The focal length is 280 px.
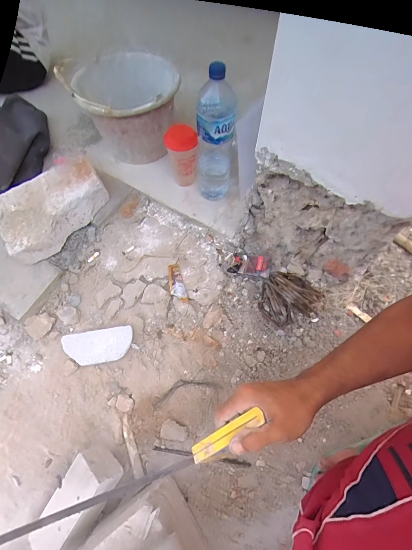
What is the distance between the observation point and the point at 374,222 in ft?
1.528

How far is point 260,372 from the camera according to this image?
1.964ft

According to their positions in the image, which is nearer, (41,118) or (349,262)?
(349,262)

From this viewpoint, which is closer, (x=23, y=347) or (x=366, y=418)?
(x=366, y=418)

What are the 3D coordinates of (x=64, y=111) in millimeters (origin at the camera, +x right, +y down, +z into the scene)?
(-474, -546, 920)

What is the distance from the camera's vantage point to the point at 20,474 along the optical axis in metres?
0.565

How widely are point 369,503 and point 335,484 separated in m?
0.057

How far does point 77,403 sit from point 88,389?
3.5cm

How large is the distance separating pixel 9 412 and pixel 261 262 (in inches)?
25.73

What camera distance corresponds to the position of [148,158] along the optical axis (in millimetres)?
784

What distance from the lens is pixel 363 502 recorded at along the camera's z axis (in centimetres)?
23.9

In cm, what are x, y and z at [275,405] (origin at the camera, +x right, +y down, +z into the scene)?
(8.5, 16.2, 34.0)

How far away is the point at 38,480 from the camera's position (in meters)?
0.563

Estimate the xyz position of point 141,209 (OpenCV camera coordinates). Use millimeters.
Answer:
(-177, -180, 757)

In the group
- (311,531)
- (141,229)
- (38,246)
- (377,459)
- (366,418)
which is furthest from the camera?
(141,229)

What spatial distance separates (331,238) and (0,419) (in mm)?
800

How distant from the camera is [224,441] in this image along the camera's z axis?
35.1cm

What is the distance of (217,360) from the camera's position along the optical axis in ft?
2.006

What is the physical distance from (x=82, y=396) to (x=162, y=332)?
22.3 centimetres

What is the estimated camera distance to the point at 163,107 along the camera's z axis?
26.23 inches

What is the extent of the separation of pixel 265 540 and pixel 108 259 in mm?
683

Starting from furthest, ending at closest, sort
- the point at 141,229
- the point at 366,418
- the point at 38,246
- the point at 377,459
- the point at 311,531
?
the point at 141,229, the point at 38,246, the point at 366,418, the point at 377,459, the point at 311,531
